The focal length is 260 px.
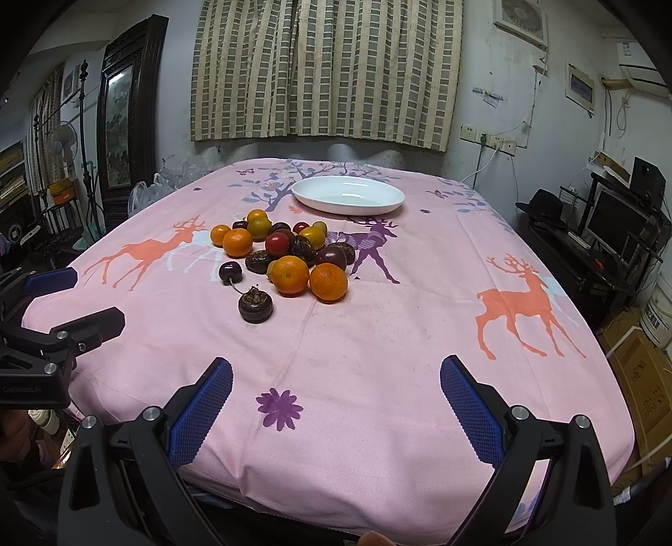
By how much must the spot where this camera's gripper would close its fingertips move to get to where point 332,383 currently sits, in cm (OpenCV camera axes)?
(-0.5, 4.2, 6.8)

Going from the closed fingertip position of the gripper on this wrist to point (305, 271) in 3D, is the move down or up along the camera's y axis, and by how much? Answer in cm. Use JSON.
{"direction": "up", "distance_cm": 5.3}

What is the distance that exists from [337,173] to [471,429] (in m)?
0.80

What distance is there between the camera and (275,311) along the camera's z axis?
27.0cm

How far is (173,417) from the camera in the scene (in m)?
0.06

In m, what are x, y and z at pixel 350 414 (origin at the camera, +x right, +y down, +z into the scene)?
(0.009, 0.093, 0.171)

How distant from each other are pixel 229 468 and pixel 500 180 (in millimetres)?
1572

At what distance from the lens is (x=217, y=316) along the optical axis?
0.26m

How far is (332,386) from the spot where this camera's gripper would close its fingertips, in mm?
79

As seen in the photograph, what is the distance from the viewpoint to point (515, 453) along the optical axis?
0.148 feet

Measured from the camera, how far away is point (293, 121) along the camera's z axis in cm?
106.7

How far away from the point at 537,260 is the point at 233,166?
95.2 cm

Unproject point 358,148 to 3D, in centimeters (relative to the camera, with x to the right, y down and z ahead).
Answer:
(10.9, -71.5, 120.7)

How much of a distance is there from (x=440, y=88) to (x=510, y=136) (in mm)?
486

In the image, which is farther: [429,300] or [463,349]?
[429,300]

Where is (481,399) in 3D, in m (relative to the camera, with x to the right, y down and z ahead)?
(0.049, 0.038, 0.071)

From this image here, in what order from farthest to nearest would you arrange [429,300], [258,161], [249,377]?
[258,161], [429,300], [249,377]

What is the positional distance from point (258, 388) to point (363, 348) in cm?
10.2

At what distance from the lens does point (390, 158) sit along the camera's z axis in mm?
1218

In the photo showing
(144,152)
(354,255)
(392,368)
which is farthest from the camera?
(144,152)

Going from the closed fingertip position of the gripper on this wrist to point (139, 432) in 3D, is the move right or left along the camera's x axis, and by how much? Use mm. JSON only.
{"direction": "left", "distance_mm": 60}

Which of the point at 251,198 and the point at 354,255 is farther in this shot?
the point at 251,198

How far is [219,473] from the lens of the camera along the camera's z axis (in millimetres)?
124

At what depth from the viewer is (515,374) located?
205 millimetres

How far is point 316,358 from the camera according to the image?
0.723 ft

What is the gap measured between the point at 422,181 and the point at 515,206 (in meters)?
0.85

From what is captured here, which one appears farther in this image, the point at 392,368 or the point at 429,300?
the point at 429,300
